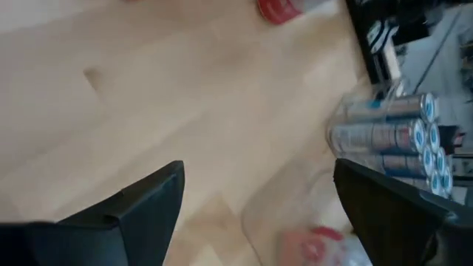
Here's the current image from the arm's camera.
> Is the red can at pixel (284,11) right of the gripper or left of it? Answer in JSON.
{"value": "right"}
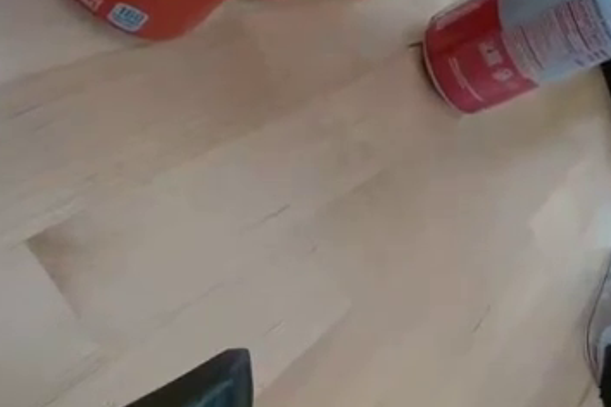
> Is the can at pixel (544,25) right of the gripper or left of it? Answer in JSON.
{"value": "right"}
